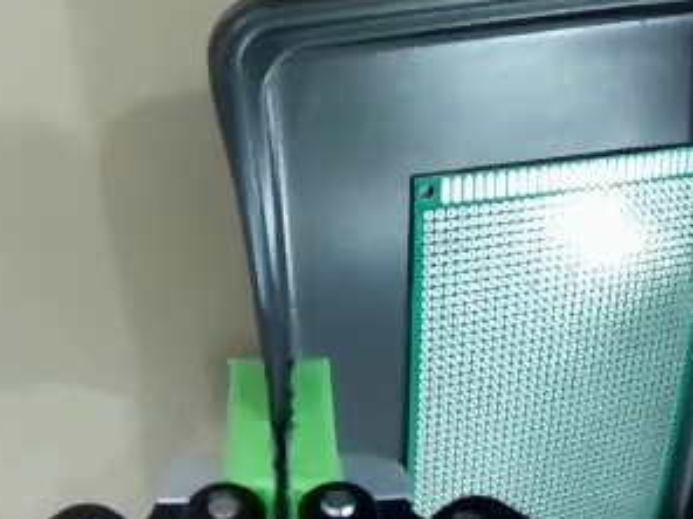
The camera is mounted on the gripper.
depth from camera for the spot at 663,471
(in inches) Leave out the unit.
8.4
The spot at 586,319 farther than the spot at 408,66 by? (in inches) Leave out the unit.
1.4
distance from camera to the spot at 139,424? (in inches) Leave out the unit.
6.7
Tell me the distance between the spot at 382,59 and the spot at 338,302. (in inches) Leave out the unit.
1.9
